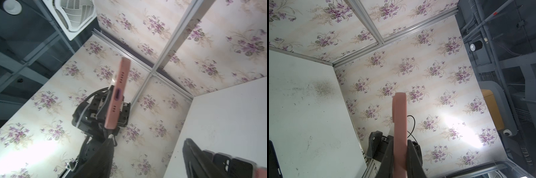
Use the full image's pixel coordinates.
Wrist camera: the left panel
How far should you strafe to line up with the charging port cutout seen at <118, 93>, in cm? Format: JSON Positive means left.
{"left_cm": 2.7}
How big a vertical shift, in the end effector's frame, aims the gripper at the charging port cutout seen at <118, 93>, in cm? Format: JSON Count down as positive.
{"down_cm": -2.6}
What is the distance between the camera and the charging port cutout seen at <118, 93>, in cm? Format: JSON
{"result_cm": 11.2}
